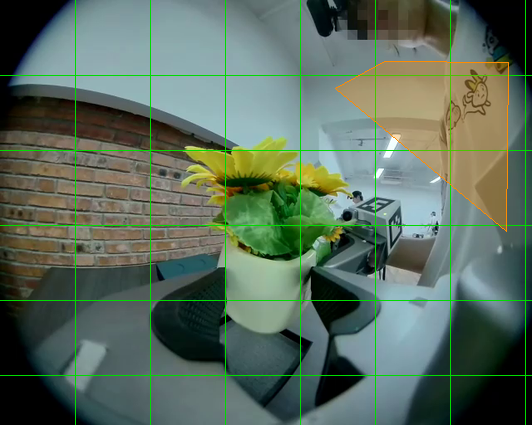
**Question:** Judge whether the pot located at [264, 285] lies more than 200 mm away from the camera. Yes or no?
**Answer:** No.

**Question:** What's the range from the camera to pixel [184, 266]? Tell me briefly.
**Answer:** 413 mm or so.

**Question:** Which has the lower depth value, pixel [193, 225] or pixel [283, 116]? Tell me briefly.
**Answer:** Pixel [193, 225].

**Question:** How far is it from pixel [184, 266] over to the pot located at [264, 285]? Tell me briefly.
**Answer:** Estimated: 500 mm.

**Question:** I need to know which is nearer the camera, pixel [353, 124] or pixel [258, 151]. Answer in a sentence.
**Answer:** The nearer one is pixel [258, 151].

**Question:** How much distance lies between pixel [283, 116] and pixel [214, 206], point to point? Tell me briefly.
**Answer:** Roughly 993 mm in a straight line.

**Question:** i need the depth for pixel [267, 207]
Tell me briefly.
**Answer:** About 81 mm.

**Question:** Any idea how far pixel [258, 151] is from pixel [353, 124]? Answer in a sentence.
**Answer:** It comes to 1708 mm.

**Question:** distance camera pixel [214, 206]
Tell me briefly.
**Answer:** About 723 mm.

